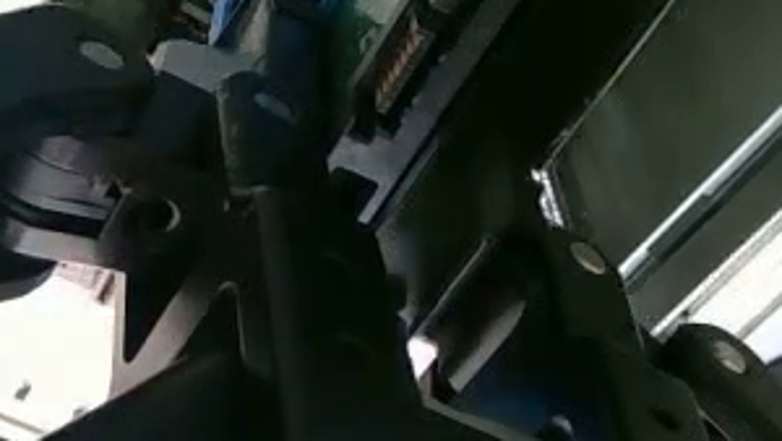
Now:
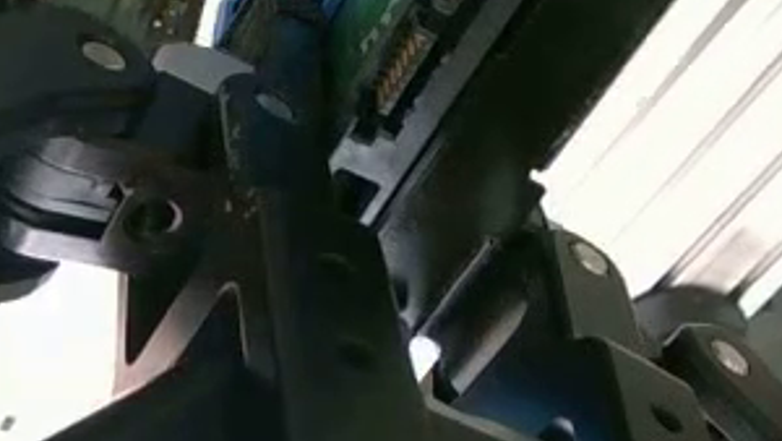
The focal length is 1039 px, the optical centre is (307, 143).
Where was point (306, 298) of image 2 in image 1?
on the gripper
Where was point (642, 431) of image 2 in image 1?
on the gripper
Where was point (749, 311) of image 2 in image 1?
out of view
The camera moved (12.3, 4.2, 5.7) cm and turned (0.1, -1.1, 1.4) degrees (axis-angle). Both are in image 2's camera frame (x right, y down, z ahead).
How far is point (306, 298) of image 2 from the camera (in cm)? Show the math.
Match in image 1: it moves with the camera, so can't triangulate
Depth by eye ~ 8.4 cm
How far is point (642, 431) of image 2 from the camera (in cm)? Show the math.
Match in image 1: it moves with the camera, so can't triangulate
Depth by eye ~ 8.9 cm
